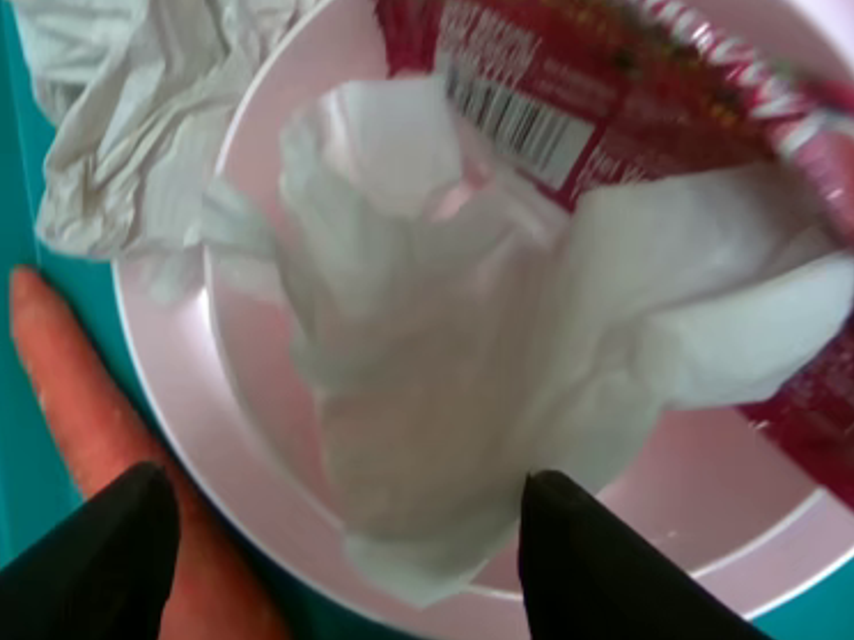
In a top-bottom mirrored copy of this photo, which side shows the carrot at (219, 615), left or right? Left
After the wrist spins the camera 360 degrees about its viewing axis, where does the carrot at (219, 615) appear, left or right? Left
